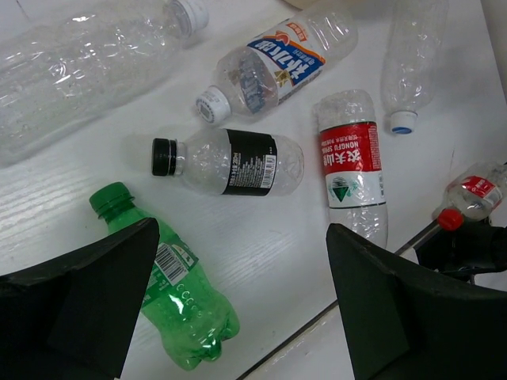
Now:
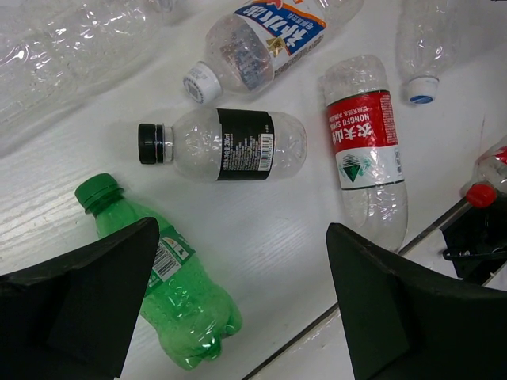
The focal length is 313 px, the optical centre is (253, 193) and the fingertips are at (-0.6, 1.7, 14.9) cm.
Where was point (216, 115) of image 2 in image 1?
[226, 135]
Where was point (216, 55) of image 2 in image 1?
[228, 80]
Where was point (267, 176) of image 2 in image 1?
[267, 193]
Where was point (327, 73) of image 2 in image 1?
[322, 102]
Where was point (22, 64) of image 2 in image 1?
[51, 77]
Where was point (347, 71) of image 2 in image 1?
[340, 102]
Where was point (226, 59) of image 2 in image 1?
[234, 84]
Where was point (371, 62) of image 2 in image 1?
[361, 96]
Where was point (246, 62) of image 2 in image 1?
[250, 87]
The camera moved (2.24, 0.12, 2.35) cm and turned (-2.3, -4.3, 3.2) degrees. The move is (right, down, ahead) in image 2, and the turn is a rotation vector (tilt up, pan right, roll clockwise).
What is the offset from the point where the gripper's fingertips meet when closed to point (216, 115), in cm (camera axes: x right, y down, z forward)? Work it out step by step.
In image 1: (226, 135)
Lens distortion: small
Without the rotation = (226, 135) rotated by (2.3, 4.3, -3.2) degrees = (246, 123)
Disparity in x = 246 - 216 = 30 px
Pixels from centre = 246 - 253 = -7 px
Depth = (focal length * move right - pixels from centre * move ahead) / disparity = (313 * 2.24 - (-7) * 2.35) / 30 = (701.12 - (-16.45)) / 30 = 717.57 / 30 = 23.9 cm
Right of the camera = (x - centre x) * depth / focal length = (216 - 253) * 23.9 / 313 = -2.8 cm
Down from the camera = (y - centre y) * depth / focal length = (115 - 193) * 23.9 / 313 = -6.0 cm
From the fingertips = (right, down, depth) - fingertips = (-2.8, -6.0, 23.9) - (-0.6, 1.7, 14.9) = (-2.2, -7.7, 9.0) cm
Between the fingers? no
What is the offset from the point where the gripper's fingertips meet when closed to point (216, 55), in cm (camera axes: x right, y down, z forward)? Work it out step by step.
In image 1: (228, 80)
Lens distortion: small
Without the rotation = (228, 80) rotated by (2.3, 4.3, -3.2) degrees = (245, 67)
Disparity in x = 245 - 216 = 29 px
Pixels from centre = 245 - 253 = -8 px
Depth = (focal length * move right - pixels from centre * move ahead) / disparity = (313 * 2.24 - (-8) * 2.35) / 29 = (701.12 - (-18.8)) / 29 = 719.92 / 29 = 24.8 cm
Right of the camera = (x - centre x) * depth / focal length = (216 - 253) * 24.8 / 313 = -2.9 cm
Down from the camera = (y - centre y) * depth / focal length = (55 - 193) * 24.8 / 313 = -10.9 cm
From the fingertips = (right, down, depth) - fingertips = (-2.9, -10.9, 24.8) - (-0.6, 1.7, 14.9) = (-2.3, -12.6, 9.9) cm
Between the fingers? no
